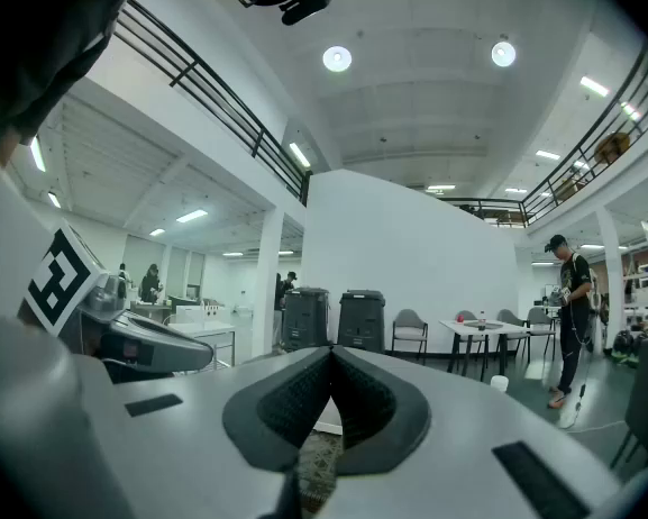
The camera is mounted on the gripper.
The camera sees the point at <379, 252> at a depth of 2.80 m.
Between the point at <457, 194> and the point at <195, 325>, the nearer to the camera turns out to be the point at <195, 325>.
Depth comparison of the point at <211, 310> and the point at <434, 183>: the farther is the point at <434, 183>.
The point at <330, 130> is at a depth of 4.60 m.
